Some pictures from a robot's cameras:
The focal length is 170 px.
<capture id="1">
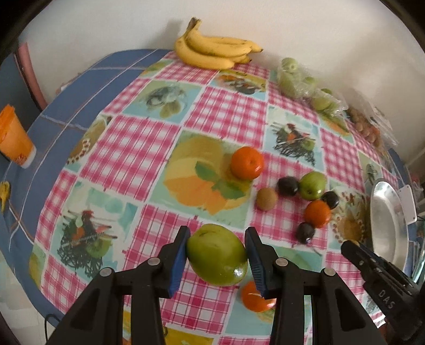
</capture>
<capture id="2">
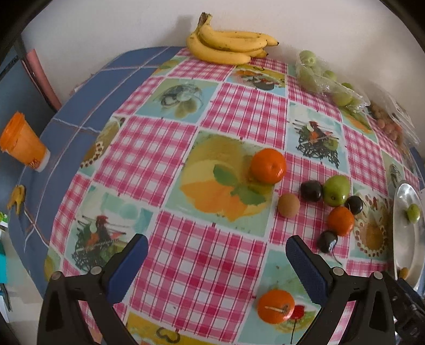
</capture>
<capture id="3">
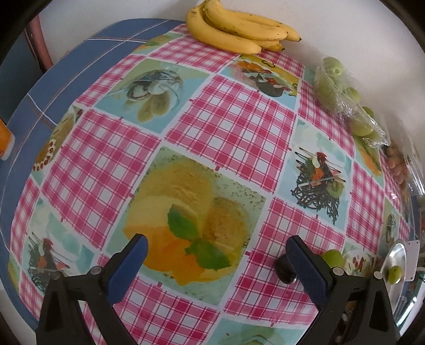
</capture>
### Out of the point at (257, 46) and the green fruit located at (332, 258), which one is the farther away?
point at (257, 46)

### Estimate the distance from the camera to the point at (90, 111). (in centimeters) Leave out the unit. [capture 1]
25

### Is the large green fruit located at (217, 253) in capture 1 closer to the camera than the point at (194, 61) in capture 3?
yes

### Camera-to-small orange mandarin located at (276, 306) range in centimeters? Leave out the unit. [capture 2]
10

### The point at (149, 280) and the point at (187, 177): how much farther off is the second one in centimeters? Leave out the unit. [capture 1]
15

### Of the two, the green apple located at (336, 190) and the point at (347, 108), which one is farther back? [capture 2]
point at (347, 108)

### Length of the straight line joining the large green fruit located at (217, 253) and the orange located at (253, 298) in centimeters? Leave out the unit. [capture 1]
8

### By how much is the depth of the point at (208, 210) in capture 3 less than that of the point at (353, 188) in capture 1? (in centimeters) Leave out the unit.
8

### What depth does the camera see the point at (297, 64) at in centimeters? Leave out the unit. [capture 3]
27

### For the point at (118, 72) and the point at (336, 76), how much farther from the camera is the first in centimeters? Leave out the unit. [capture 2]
6

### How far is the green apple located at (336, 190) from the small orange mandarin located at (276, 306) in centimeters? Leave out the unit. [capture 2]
14

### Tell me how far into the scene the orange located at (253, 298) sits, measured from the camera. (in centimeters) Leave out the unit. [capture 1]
12

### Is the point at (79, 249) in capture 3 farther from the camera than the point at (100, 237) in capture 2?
no

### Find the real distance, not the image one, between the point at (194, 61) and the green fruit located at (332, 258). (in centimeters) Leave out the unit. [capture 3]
31

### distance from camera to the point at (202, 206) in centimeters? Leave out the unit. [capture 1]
19

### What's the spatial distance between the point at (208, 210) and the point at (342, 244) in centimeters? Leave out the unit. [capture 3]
18

